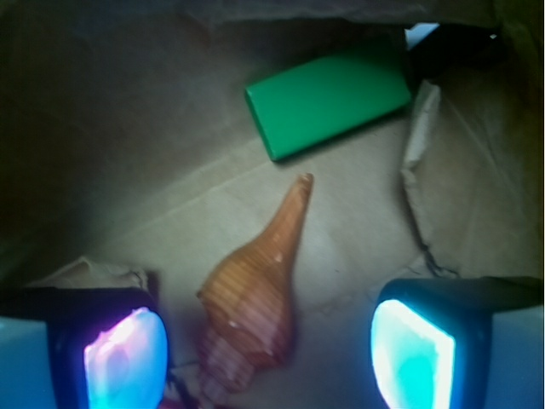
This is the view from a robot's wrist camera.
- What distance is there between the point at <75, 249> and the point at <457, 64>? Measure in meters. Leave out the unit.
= 0.174
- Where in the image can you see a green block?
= <328, 95>
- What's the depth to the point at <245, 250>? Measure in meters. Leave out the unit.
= 0.096
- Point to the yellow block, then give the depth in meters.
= No yellow block in view.
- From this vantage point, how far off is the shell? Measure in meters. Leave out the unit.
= 0.084
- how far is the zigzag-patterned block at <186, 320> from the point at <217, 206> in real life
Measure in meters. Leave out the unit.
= Can't see any zigzag-patterned block.
